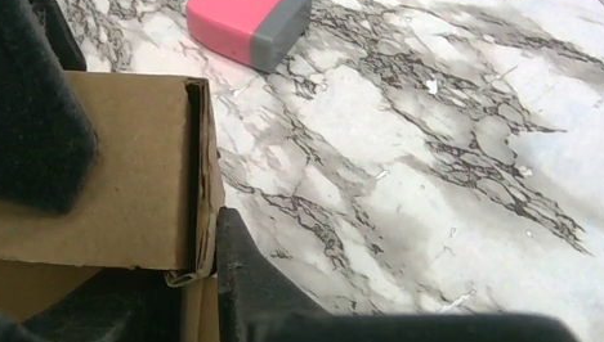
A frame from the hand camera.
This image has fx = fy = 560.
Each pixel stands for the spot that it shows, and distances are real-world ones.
measured distance pixel (331, 151) to pixel (339, 88): 0.04 m
measured distance pixel (600, 61) to pixel (99, 102): 0.27 m
measured distance pixel (341, 235) to pixel (106, 134): 0.15 m
pixel (339, 88) depth value: 0.26 m
